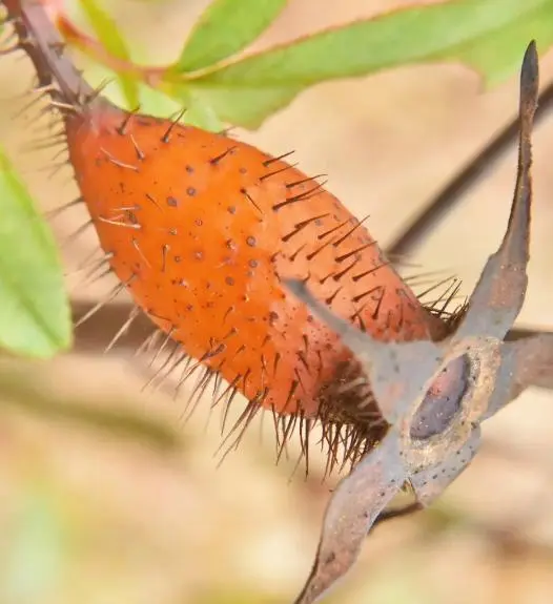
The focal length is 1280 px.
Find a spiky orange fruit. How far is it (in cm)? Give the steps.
Pixel: (233, 251)
Edges: (66, 122), (426, 336)
Size in pixels = sqrt((426 - 66)^2 + (336 - 122)^2) = 419 px
Actual size ≈ 3.2 cm
Distance = focal length * actual size / size in pixels = 1280 * 3.2 / 419 = 9.8 cm
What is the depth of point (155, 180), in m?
0.099
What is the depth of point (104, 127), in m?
0.102
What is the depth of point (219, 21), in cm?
11.9
